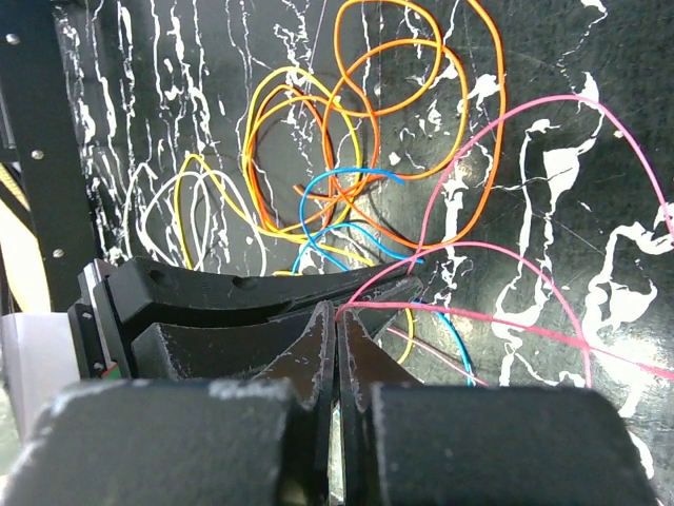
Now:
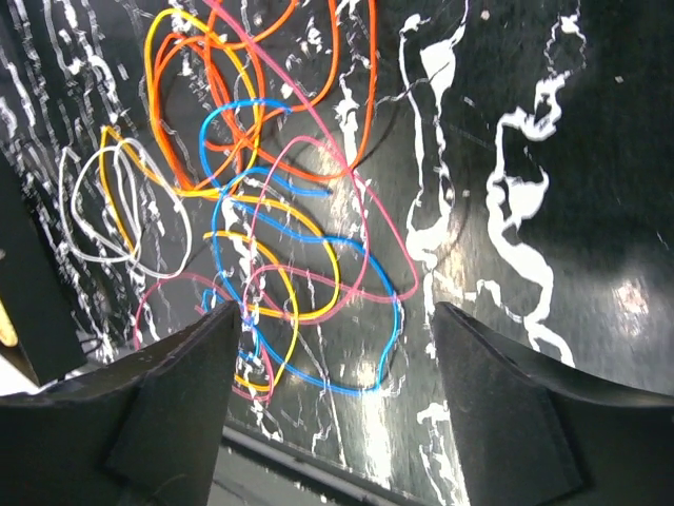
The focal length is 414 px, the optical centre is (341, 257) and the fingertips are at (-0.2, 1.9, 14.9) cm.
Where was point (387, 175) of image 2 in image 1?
[485, 256]
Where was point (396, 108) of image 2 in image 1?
[508, 197]
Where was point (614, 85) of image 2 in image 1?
out of view
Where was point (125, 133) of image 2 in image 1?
[210, 162]
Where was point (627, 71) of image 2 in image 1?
out of view
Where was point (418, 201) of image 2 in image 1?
[513, 286]
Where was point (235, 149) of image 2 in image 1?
[331, 202]
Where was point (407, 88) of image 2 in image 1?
[522, 181]
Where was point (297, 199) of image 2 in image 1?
[385, 259]
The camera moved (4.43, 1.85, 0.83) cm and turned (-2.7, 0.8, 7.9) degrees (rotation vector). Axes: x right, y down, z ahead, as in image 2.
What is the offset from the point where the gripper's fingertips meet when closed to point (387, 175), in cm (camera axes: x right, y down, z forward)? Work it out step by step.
Match in image 1: (485, 256)
Lens distortion: small
Without the rotation = (485, 256) rotated by (2.7, -0.8, -7.9) degrees = (476, 217)
Shift in x = 476 - 387 = 89 px
Pixels from centre = 476 - 341 = 135 px
Depth = (focal length * move right - pixels from centre * move ahead) / shift = (414 * 4.43 - 135 * 0.83) / 89 = (1834.02 - 112.05) / 89 = 1721.97 / 89 = 19.3 cm
Right of the camera = (x - centre x) * depth / focal length = (387 - 341) * 19.3 / 414 = 2.1 cm
Down from the camera = (y - centre y) * depth / focal length = (175 - 257) * 19.3 / 414 = -3.8 cm
Offset = (right, down, depth) - fingertips = (2.1, -3.8, 19.3) - (-0.2, 1.9, 14.9) = (2.3, -5.7, 4.4) cm
Between the fingers? no
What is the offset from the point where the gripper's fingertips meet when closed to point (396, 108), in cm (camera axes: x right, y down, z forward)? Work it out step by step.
Match in image 1: (508, 197)
Lens distortion: small
Without the rotation = (508, 197) rotated by (2.7, -0.8, -7.9) degrees = (492, 155)
Shift in x = 492 - 396 = 96 px
Pixels from centre = 492 - 341 = 151 px
Depth = (focal length * move right - pixels from centre * move ahead) / shift = (414 * 4.43 - 151 * 0.83) / 96 = (1834.02 - 125.33) / 96 = 1708.69 / 96 = 17.8 cm
Right of the camera = (x - centre x) * depth / focal length = (396 - 341) * 17.8 / 414 = 2.4 cm
Down from the camera = (y - centre y) * depth / focal length = (108 - 257) * 17.8 / 414 = -6.4 cm
Offset = (right, down, depth) - fingertips = (2.4, -6.4, 17.8) - (-0.2, 1.9, 14.9) = (2.6, -8.3, 2.9) cm
Between the fingers? no
